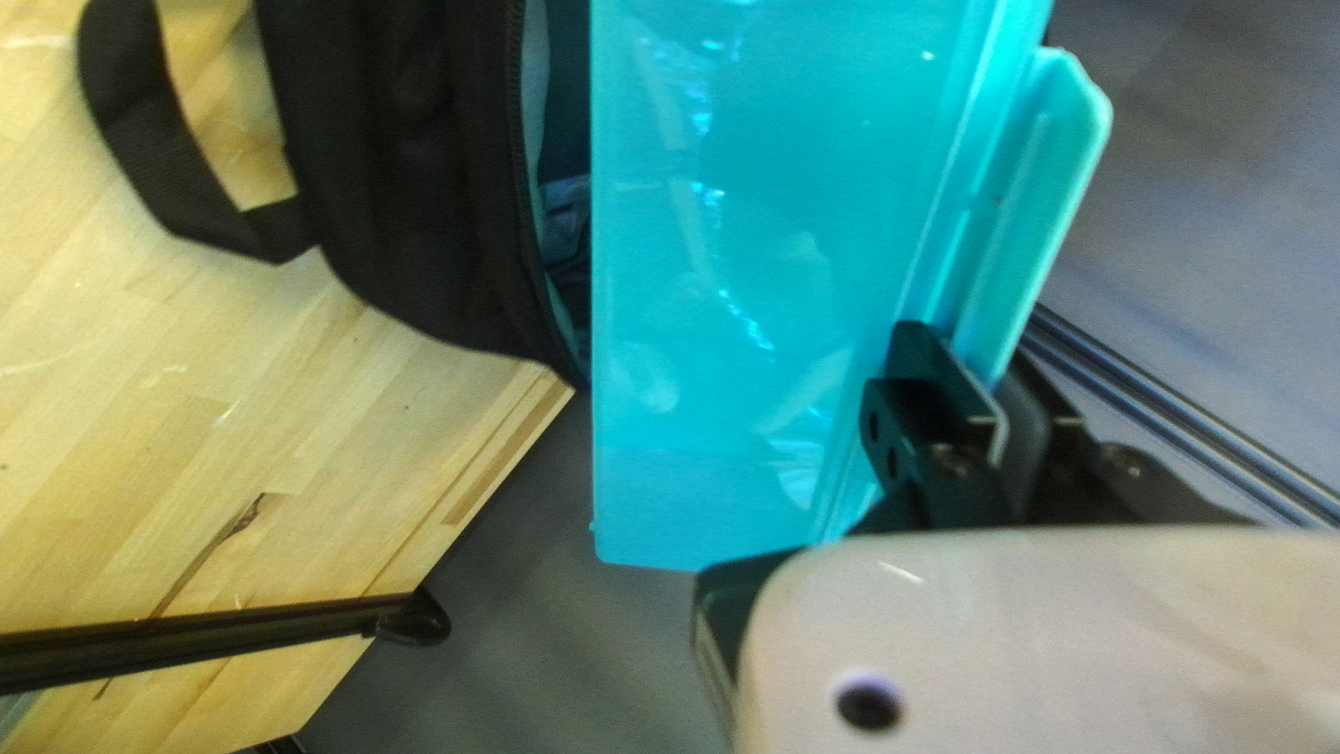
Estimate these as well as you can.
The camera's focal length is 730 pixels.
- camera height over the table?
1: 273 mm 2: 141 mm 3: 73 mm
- 1
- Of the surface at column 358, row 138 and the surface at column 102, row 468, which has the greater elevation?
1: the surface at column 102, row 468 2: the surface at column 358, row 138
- 2
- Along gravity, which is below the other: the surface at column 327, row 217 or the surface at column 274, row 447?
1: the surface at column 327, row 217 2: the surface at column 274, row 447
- 2
